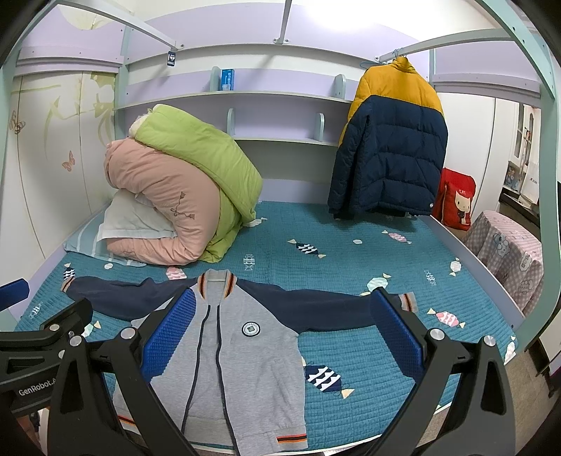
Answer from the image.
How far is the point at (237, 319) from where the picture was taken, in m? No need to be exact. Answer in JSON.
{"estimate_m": 0.56}
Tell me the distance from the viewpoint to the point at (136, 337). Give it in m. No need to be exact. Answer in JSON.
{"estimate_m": 0.06}
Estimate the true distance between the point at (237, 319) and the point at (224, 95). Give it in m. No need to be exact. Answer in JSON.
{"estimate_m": 1.04}
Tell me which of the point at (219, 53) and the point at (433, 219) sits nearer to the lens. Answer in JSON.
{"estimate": "point at (219, 53)"}
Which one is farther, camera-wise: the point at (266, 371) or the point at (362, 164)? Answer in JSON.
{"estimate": "point at (362, 164)"}
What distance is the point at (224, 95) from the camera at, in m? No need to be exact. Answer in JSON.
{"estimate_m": 0.94}
